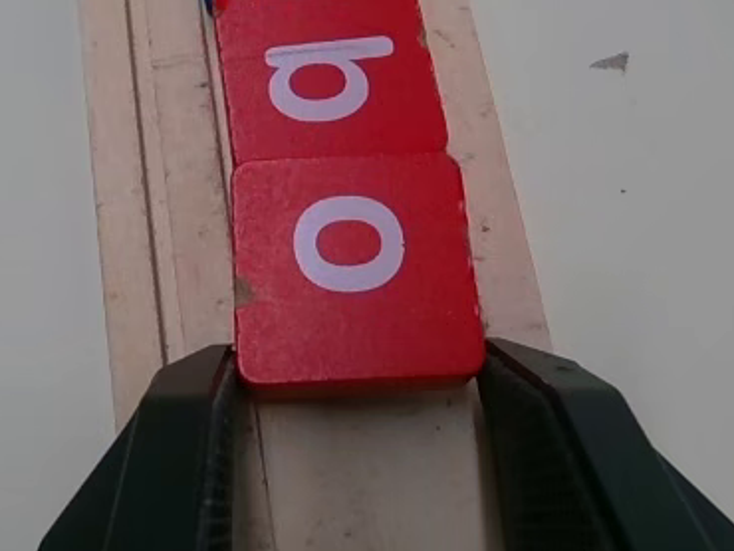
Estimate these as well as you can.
Tell me the distance from the camera to point (401, 506).
[1] 6 cm
[2] 9 cm
[2]
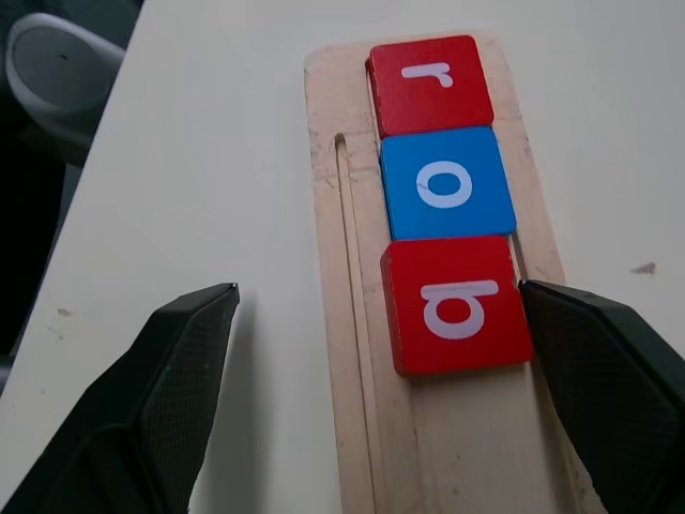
Tell me the distance from the camera to point (492, 287).
[1] 1 cm
[2] 10 cm
[3] 5 cm
[4] 3 cm
[2]
